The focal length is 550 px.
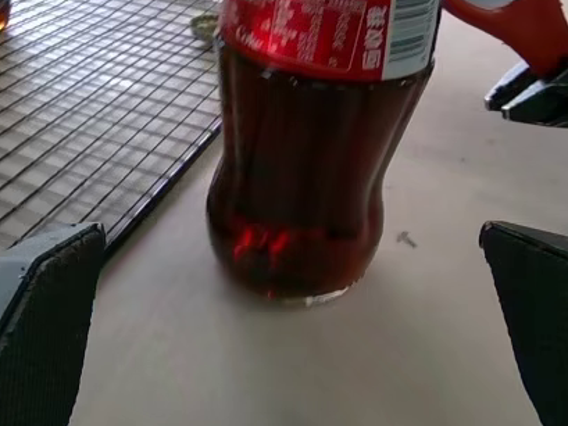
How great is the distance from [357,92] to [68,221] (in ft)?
0.346

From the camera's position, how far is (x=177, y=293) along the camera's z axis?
0.541 feet

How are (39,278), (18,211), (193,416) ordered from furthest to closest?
(18,211)
(193,416)
(39,278)

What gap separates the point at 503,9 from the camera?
0.197 metres

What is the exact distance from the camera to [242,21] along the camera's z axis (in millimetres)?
131

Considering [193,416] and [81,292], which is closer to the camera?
[81,292]

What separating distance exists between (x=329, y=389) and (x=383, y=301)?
38 mm

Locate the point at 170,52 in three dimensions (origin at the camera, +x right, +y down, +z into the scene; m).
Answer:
(-0.061, -0.086, 0.290)

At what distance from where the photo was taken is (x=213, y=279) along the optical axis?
6.76 inches

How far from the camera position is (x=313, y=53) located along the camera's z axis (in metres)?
0.127

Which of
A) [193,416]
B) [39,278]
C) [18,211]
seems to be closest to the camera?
[39,278]

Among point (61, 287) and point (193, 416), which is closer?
point (61, 287)

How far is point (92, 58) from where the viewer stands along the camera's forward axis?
274mm

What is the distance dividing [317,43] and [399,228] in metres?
0.095

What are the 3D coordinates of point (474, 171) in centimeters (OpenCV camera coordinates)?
(7.9, -1.8, 23.7)

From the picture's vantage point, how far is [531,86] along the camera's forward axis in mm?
219

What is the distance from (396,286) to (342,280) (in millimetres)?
22

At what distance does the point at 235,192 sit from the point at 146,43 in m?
0.175

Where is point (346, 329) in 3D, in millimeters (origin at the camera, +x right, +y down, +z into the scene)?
(18, 34, 165)

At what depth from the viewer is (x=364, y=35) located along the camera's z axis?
0.412 ft

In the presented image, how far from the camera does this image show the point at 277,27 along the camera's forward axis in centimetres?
12.7

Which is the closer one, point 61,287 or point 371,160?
point 61,287

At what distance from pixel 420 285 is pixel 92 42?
0.217 meters
